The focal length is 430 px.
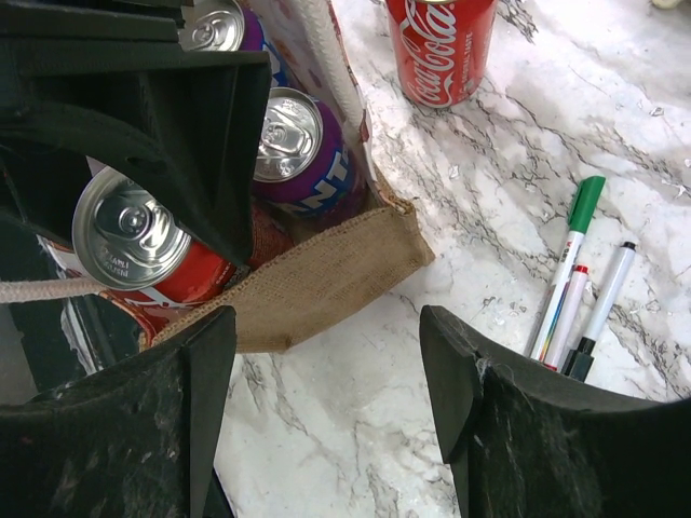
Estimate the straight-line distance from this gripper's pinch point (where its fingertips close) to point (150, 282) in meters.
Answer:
0.07

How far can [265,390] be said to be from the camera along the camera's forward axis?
13.06 inches

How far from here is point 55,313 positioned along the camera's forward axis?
0.38 metres

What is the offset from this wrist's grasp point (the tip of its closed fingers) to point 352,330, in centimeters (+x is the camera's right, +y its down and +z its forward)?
(1.1, 3.5, 17.4)

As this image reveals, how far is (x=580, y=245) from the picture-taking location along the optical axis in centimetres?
28.8

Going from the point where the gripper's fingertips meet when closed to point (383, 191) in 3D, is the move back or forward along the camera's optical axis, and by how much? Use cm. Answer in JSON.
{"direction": "forward", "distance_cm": 2.1}

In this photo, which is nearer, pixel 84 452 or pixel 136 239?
pixel 84 452

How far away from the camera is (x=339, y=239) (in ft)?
0.60

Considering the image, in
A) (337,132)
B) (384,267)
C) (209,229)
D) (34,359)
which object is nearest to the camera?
(209,229)

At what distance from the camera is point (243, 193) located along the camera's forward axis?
0.542ft

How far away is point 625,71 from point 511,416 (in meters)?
0.33

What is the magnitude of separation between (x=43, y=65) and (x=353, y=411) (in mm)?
291

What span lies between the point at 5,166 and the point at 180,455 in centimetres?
12.3

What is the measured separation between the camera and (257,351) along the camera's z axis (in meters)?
0.28

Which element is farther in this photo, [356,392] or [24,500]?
[356,392]

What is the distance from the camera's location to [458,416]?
103mm

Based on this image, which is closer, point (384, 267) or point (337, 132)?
point (337, 132)

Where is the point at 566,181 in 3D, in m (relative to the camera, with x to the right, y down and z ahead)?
(0.157, -0.057, 0.303)

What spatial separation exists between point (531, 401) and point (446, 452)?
57 mm

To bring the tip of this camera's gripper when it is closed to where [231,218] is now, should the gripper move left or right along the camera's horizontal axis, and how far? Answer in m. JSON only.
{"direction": "left", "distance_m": 0.037}

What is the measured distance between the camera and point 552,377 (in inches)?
3.29

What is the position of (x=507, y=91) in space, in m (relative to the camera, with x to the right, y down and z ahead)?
(0.122, -0.129, 0.320)

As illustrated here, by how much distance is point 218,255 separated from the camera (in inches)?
6.51

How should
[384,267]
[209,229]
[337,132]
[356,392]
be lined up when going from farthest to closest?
[356,392] → [384,267] → [337,132] → [209,229]

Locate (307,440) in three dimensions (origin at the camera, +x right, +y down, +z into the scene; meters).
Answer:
(-0.031, 0.136, 0.320)

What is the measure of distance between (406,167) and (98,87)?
0.850ft

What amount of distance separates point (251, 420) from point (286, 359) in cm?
5.5
